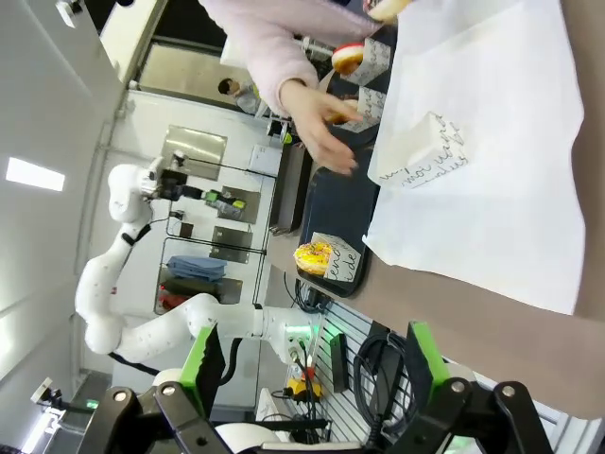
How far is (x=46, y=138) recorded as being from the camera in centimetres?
225.7

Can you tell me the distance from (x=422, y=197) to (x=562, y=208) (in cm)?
20.2

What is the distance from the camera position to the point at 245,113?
376.7 centimetres

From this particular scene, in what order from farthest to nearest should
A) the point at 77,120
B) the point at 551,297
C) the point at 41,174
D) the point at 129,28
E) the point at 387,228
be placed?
the point at 129,28 → the point at 77,120 → the point at 41,174 → the point at 387,228 → the point at 551,297

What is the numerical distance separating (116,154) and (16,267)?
2.079 m

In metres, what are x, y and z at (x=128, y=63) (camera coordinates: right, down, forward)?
(-2.075, -2.013, 3.339)

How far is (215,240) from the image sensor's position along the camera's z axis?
4.351m

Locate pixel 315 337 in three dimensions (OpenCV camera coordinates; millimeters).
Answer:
(38, 321, 1031)

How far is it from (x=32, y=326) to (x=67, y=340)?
0.879 m

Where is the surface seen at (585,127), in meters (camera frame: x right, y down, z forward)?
(0.241, -0.091, 0.210)

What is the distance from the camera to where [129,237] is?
959mm

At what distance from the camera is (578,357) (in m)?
0.193

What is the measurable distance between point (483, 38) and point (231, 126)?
161.99 inches

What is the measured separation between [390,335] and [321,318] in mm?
371

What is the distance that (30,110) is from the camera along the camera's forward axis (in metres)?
1.900

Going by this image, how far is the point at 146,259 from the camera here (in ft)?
13.264

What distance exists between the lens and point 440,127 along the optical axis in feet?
1.096

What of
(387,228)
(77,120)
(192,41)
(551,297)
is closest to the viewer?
(551,297)

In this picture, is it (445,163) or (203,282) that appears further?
(203,282)

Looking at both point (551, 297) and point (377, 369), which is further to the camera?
point (377, 369)

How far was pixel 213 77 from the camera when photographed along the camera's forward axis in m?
3.983

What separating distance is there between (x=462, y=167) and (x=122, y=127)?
14.242 ft

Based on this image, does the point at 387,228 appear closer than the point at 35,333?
Yes
